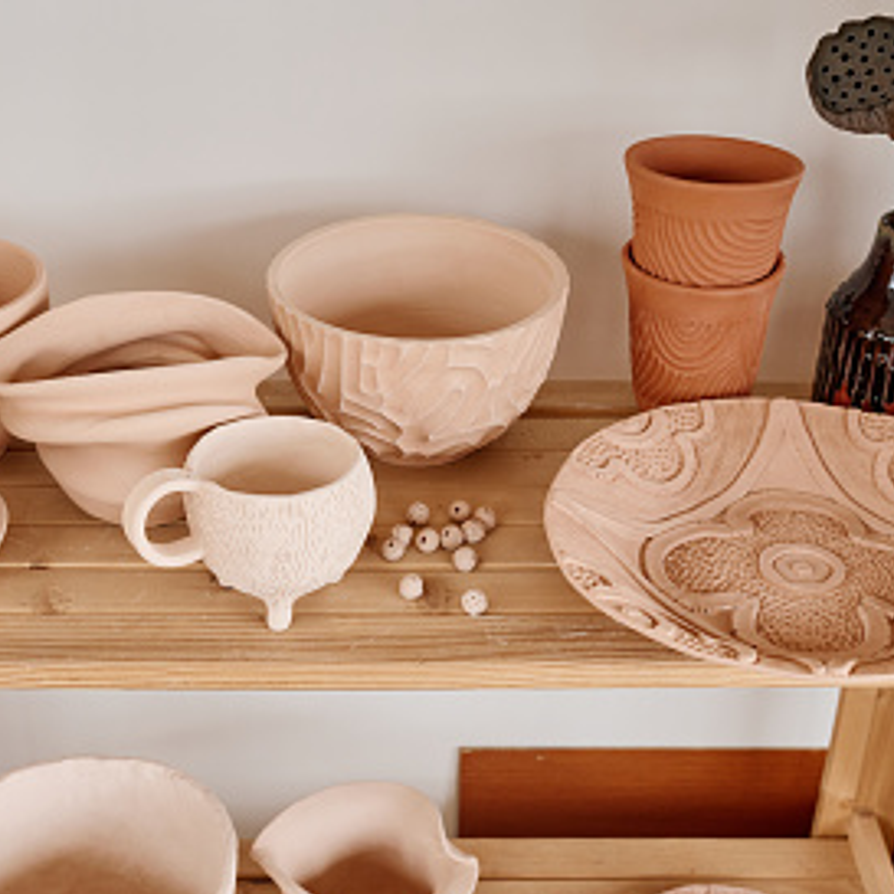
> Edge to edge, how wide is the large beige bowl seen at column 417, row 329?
Maybe 0.16 meters.
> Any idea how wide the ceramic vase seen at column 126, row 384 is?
My estimate is 0.15 meters.
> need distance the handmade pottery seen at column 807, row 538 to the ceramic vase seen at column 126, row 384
Estimated: 0.37 meters.
